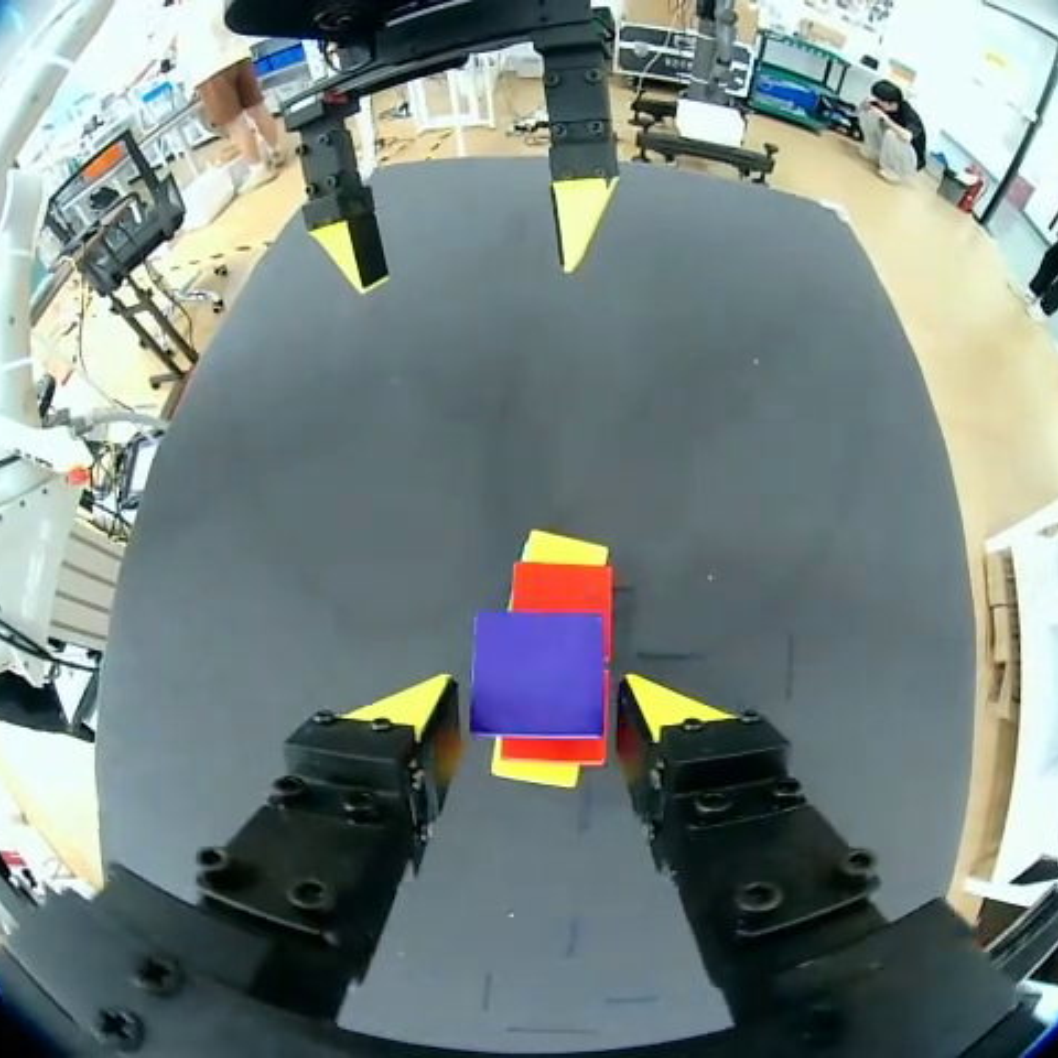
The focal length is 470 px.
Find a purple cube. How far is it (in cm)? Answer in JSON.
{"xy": [536, 662], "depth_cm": 10.3}
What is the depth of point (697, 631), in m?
0.250
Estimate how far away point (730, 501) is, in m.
0.279
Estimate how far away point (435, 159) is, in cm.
44.7
